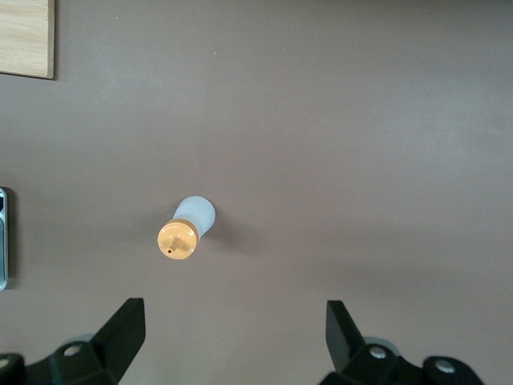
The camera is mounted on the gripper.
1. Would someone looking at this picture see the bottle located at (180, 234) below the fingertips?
No.
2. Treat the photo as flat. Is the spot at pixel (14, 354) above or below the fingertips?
Below.
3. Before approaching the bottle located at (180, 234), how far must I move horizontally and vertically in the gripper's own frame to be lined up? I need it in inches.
Left 3.6 in; down 0.9 in.
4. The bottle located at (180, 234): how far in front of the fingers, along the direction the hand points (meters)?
0.252 m.
